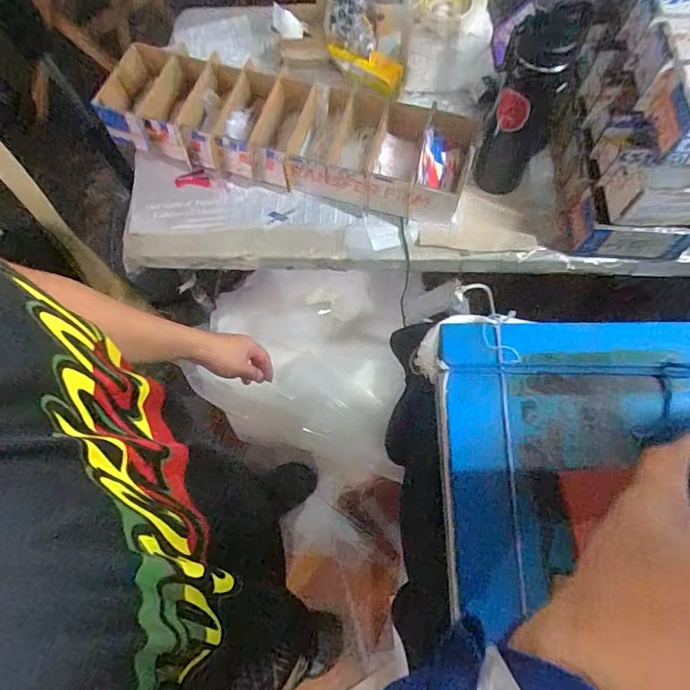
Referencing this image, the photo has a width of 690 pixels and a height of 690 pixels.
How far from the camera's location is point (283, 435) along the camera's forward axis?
3.698ft

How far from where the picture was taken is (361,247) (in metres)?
0.754

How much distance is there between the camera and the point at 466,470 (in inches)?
15.94

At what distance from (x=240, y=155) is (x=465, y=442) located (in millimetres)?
600

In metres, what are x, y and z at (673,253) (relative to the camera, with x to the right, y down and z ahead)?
(0.498, -0.139, 0.702)

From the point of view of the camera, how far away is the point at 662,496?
0.798 feet

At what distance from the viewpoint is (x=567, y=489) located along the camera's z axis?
0.386 meters

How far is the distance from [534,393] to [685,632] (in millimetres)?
232

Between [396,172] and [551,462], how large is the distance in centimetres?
54.2

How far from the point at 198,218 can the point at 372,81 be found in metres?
0.389

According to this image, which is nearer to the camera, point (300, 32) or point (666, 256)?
point (666, 256)

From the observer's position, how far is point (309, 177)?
757 millimetres

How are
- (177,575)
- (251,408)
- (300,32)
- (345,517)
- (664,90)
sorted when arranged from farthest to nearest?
(345,517)
(251,408)
(300,32)
(664,90)
(177,575)

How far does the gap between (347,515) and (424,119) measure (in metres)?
1.028

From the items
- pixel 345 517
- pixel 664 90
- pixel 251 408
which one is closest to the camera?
pixel 664 90

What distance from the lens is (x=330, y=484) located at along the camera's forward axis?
1.353 metres

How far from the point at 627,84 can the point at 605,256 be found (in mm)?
239

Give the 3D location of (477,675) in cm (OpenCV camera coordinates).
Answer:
(6.4, 16.0, 22.4)

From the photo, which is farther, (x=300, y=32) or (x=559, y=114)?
(x=300, y=32)

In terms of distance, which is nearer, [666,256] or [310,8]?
[666,256]

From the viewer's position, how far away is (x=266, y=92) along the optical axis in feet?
2.584

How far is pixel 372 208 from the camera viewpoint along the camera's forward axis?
2.519ft

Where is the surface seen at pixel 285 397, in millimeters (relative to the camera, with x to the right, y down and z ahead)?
(-145, 128, 1127)
